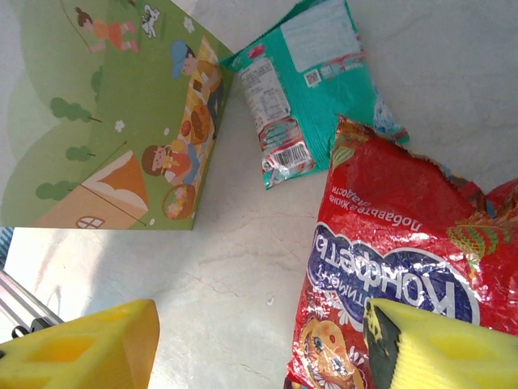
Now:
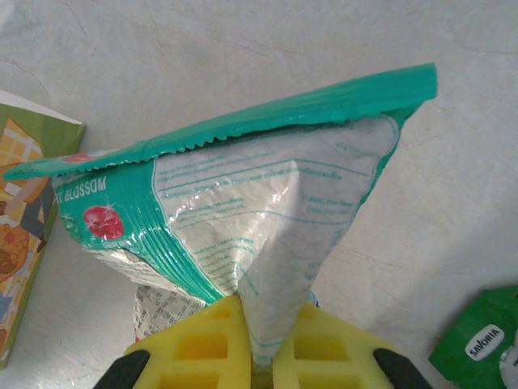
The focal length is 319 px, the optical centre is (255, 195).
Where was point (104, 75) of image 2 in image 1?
[248, 22]
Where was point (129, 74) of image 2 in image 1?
[264, 16]
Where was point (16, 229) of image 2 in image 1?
[205, 107]
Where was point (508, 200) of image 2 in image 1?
out of view
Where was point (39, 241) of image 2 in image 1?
[213, 129]
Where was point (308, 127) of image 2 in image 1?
moved
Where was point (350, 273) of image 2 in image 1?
[448, 93]
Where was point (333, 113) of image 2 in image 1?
moved
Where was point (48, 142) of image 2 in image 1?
[220, 56]
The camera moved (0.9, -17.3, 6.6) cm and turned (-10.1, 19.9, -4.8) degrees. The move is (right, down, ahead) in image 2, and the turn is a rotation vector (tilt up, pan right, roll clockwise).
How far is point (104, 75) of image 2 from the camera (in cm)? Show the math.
Match in image 1: (248, 22)
Lens distortion: small
Without the rotation = (248, 22) rotated by (10.1, -19.9, 4.8) degrees = (144, -81)
Parallax in y = -81 - 75 = -156 px
Pixels from centre = -81 - 195 = -276 px
Depth = (focal length * move down - pixels from centre * move ahead) / parallax = (319 * (-17.3) - (-276) * 6.6) / (-156) = (-5518.7 - (-1821.6)) / (-156) = -3697.1 / (-156) = 23.7 cm
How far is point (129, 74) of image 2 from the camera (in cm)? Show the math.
Match in image 1: (264, 16)
Lens distortion: small
Without the rotation = (264, 16) rotated by (10.1, -19.9, 4.8) degrees = (164, -82)
Parallax in y = -82 - 74 = -156 px
Pixels from centre = -82 - 195 = -277 px
Depth = (focal length * move down - pixels from centre * move ahead) / parallax = (319 * (-17.3) - (-277) * 6.6) / (-156) = (-5518.7 - (-1828.2)) / (-156) = -3690.5 / (-156) = 23.7 cm
